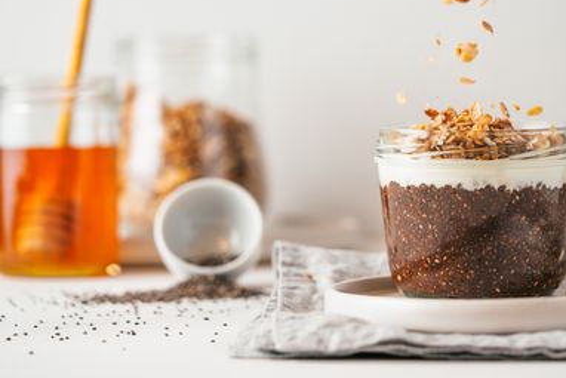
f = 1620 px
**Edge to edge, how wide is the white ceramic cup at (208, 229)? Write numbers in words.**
Six centimetres.

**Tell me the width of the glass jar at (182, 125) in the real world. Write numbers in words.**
Nine centimetres.

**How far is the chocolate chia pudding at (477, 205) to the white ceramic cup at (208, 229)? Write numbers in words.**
Twenty-four centimetres.

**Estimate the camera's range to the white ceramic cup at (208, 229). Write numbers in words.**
Ninety-one centimetres.

